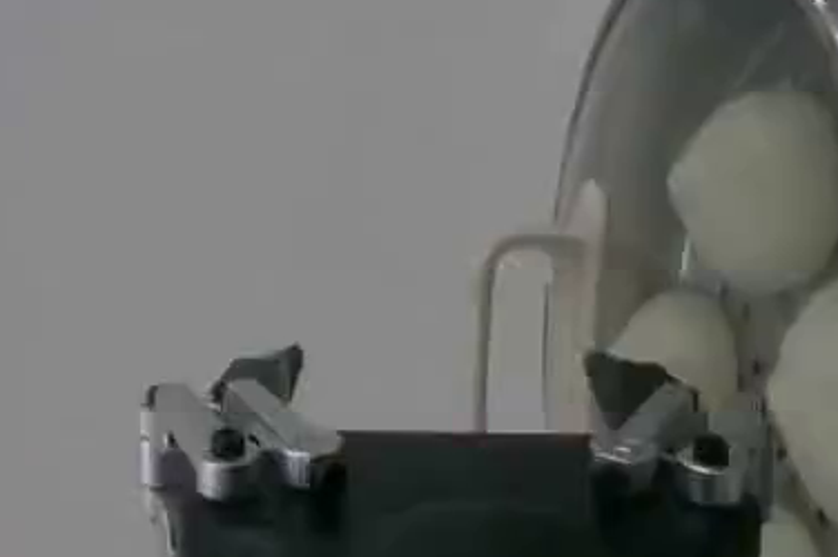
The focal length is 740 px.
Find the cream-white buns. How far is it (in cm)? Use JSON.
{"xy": [763, 190], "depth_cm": 26.8}
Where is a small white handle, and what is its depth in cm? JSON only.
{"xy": [524, 328], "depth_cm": 58.9}
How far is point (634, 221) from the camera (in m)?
0.365
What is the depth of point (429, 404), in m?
0.586
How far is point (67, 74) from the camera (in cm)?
57.3
